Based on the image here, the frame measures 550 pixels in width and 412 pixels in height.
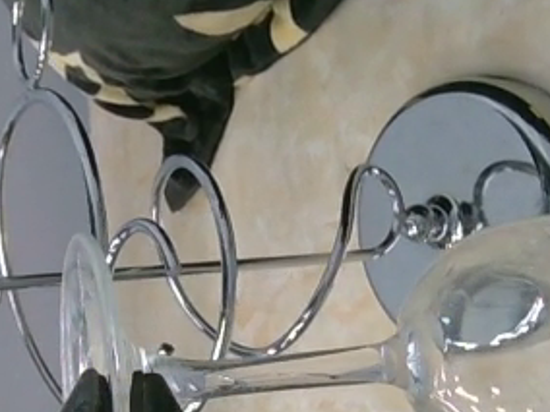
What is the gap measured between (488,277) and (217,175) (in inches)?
18.89

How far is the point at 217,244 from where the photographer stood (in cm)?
65.5

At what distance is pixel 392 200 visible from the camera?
0.435 m

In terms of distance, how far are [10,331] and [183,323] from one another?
305mm

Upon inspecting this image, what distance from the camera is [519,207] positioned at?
37.7 centimetres

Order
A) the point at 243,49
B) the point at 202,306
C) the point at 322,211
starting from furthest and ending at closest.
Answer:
the point at 202,306 → the point at 243,49 → the point at 322,211

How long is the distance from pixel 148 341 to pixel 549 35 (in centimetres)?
53.0

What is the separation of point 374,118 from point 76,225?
0.573 meters

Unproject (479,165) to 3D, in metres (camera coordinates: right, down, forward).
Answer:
(0.097, -0.019, 0.394)

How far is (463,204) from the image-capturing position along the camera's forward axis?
40.2 centimetres

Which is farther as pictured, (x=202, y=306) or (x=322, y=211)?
(x=202, y=306)

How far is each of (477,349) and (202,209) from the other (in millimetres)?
515

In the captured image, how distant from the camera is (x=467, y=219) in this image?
15.78 inches

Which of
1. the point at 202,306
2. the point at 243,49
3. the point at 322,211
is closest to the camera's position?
the point at 322,211

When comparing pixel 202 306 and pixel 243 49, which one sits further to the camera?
pixel 202 306

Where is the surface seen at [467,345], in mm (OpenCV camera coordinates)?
(42, 32, 177)

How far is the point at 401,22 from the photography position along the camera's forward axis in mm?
465

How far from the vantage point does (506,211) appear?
0.383 metres

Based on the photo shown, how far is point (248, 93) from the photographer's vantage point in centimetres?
60.7

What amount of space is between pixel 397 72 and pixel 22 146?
601mm

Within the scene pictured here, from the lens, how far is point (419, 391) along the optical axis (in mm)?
179

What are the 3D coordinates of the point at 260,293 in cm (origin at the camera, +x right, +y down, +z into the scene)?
(-1.3, 6.9, 60.1)
